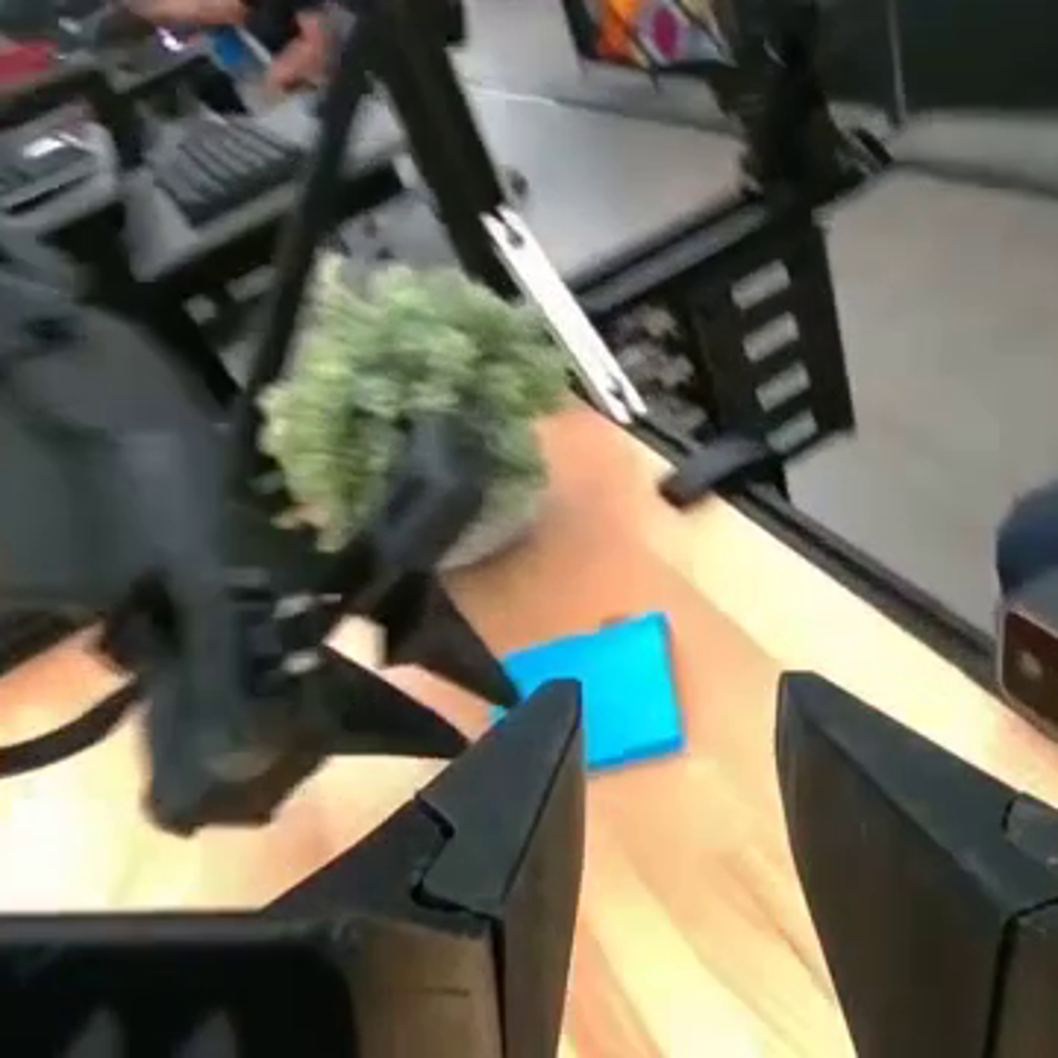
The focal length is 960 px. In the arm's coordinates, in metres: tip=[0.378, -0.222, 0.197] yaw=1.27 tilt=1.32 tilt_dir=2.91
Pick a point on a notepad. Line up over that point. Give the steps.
Notepad: pixel (612, 659)
Where the gripper would land: below the image
Offset right in the image ≈ -0.055 m
Offset up in the image ≈ 0.223 m
Image right, in the arm's axes = (cos(yaw), sin(yaw)) = (cos(1.27), sin(1.27)) = (0.296, 0.955)
Image up, in the arm's axes = (-sin(yaw), cos(yaw)) = (-0.955, 0.296)
Move = offset right * image right + offset up * image up = -0.055 * (0.296, 0.955) + 0.223 * (-0.955, 0.296) = (-0.229, 0.013) m
Target = tip + move = (0.378, -0.222) + (-0.229, 0.013) = (0.149, -0.209) m
Distance to move = sqrt((-0.229)^2 + 0.013^2) = 0.229 m
Lined up before moving (within 0.02 m)? 0.229 >= 0.02, so no
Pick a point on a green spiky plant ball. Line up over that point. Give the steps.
Green spiky plant ball: pixel (421, 348)
Where the gripper would land: below the image
Offset right in the image ≈ -0.102 m
Offset up in the image ≈ 0.301 m
Image right, in the arm's axes = (cos(yaw), sin(yaw)) = (cos(1.27), sin(1.27)) = (0.296, 0.955)
Image up, in the arm's axes = (-sin(yaw), cos(yaw)) = (-0.955, 0.296)
Move = offset right * image right + offset up * image up = -0.102 * (0.296, 0.955) + 0.301 * (-0.955, 0.296) = (-0.318, -0.008) m
Target = tip + move = (0.378, -0.222) + (-0.318, -0.008) = (0.060, -0.230) m
Distance to move = sqrt((-0.318)^2 + (-0.008)^2) = 0.318 m
Lined up before moving (within 0.02 m)? 0.318 >= 0.02, so no
